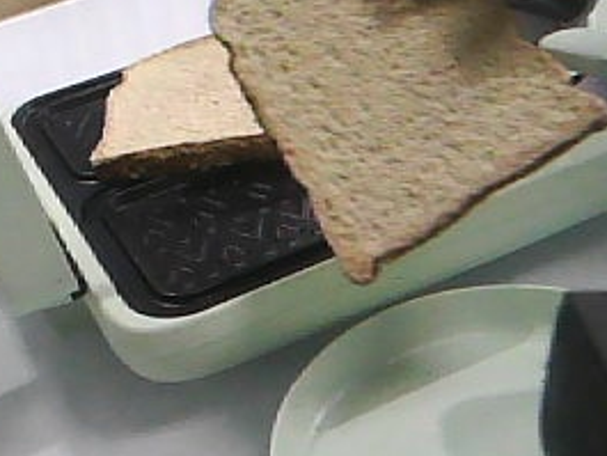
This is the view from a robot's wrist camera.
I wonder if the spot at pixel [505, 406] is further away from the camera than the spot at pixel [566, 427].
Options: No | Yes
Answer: Yes
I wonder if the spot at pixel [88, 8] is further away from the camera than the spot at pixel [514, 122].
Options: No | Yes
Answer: Yes
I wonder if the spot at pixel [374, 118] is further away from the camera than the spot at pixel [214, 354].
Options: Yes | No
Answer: No
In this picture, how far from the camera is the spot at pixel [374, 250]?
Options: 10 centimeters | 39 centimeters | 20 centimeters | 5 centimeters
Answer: 39 centimeters
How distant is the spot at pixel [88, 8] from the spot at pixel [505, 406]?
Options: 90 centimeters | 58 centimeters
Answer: 58 centimeters
